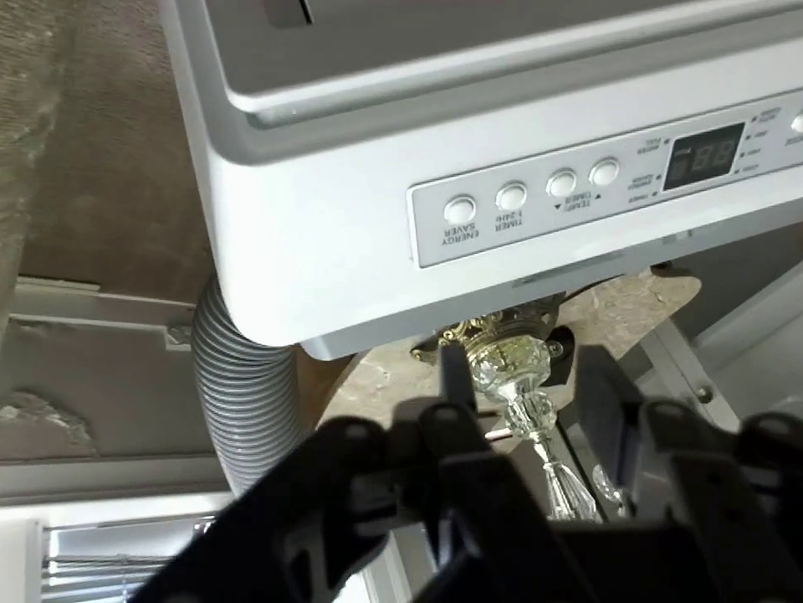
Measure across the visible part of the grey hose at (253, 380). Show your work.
Physical size ≈ 12.5 cm
Edge pixels: (197, 388), (296, 375)
Size in pixels = √((296 - 197)² + (388 - 375)²) = 100 px
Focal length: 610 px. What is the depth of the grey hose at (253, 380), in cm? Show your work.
Depth = focal length × physical size / size in pixels = 610 × 12.5 / 100 = 76.2 cm
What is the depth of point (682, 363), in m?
1.47
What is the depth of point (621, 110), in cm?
27.3
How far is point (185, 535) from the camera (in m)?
1.17
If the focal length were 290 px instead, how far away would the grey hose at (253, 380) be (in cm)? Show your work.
Depth = focal length × physical size / size in pixels = 290 × 12.5 / 100 = 36.2 cm
